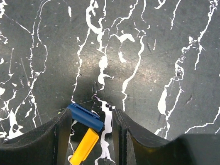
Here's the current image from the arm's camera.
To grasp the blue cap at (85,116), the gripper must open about 0.015 m.
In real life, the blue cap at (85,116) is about 0.042 m long.
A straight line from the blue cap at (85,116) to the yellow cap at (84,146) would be 0.031 m long.
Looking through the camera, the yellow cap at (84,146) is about 0.167 m away.
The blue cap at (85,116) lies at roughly 0.165 m from the camera.
